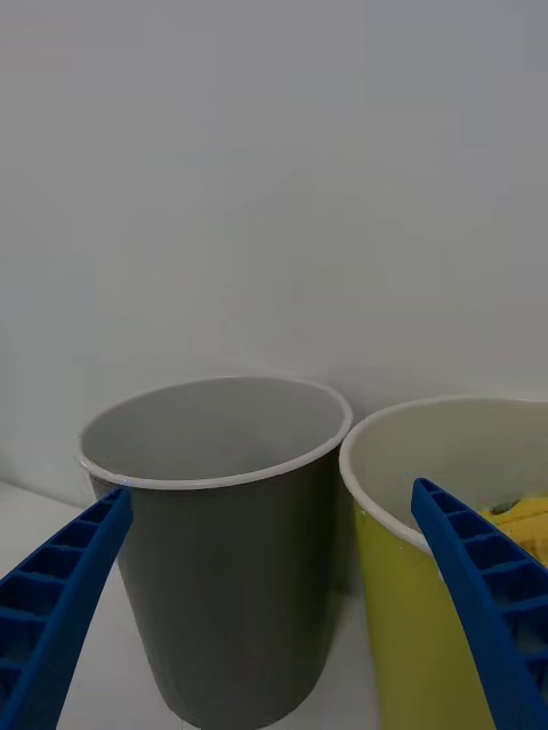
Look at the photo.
The gray bin at (217, 546) is more remote from the camera than the bottle at (528, 517) by 0.053m.
Of the surface at (515, 481) and the light green bin at (394, 592), the one with the larger depth is the surface at (515, 481).
The nearer to the camera, of the surface at (85, 185) and the surface at (384, 487), is the surface at (384, 487).
The camera depth at the surface at (416, 1) is 0.300m.
Along the camera's viewing axis, the surface at (518, 105) is 0.289m out.
The depth of the surface at (370, 624) is 0.273m.
